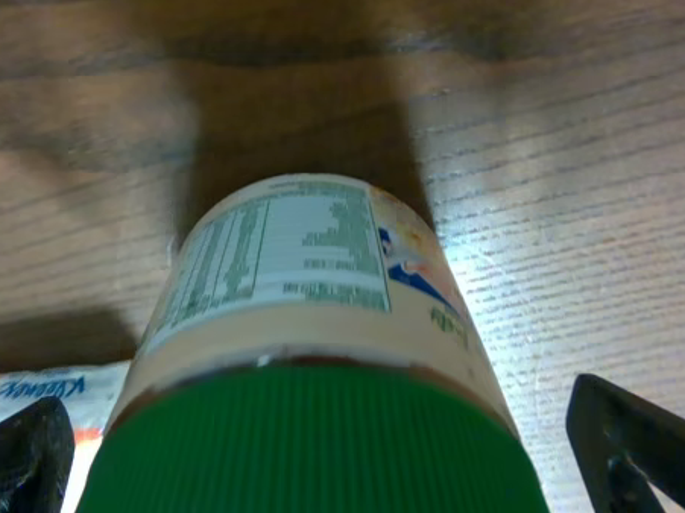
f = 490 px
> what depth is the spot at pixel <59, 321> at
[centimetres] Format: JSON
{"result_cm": 13.1}
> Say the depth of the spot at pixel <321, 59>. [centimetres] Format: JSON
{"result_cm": 10.0}
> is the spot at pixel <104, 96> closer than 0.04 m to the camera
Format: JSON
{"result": false}
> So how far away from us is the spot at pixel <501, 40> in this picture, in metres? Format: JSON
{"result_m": 0.100}
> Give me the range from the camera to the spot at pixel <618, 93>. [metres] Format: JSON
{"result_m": 0.107}
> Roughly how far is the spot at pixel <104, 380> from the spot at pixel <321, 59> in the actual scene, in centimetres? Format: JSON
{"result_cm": 10.0}
